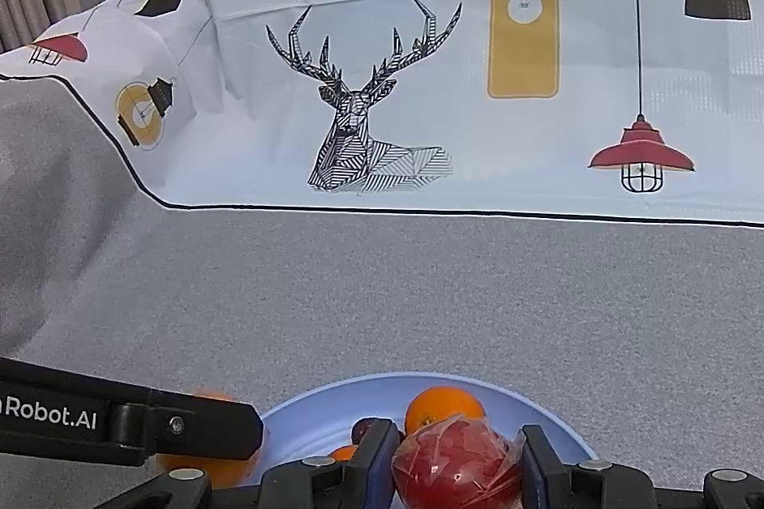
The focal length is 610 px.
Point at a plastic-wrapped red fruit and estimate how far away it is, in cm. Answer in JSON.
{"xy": [457, 474], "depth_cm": 12.5}
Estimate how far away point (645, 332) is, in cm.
33.5
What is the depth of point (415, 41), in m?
0.519
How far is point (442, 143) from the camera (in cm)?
50.3
